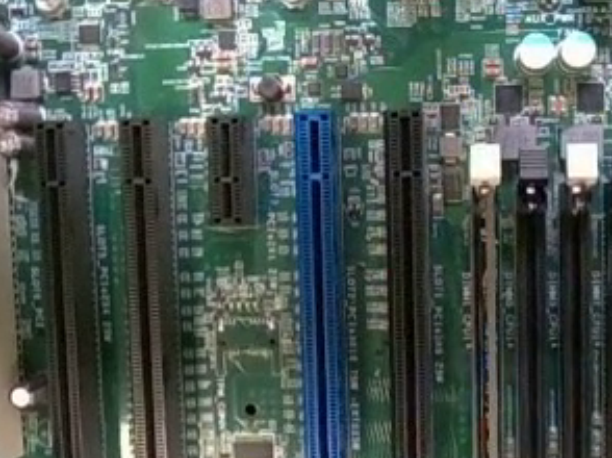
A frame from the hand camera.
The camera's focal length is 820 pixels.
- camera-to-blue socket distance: 190 millimeters
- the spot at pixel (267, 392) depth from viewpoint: 200 millimeters
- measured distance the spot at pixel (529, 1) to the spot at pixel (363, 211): 62 millimeters
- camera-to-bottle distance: not in this picture
